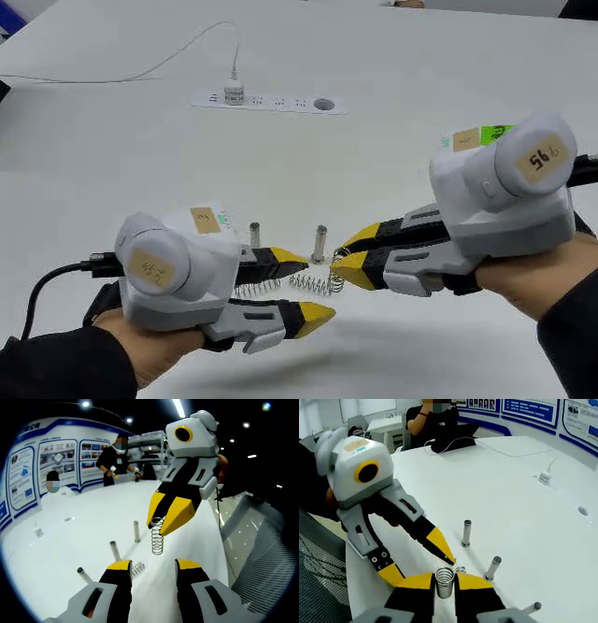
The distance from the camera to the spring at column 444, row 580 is 0.118 meters.
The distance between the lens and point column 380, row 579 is 0.214 meters.
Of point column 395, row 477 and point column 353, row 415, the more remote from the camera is point column 353, row 415.
